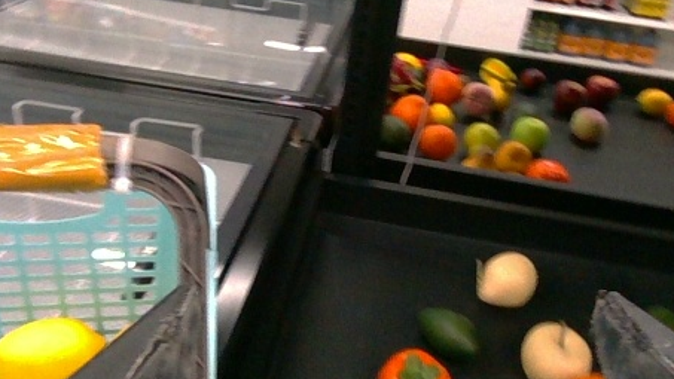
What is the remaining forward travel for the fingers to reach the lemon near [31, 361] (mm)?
Close to 239mm.

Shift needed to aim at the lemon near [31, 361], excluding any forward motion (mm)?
Needs 242mm left and 269mm down to point at the lemon near [31, 361].

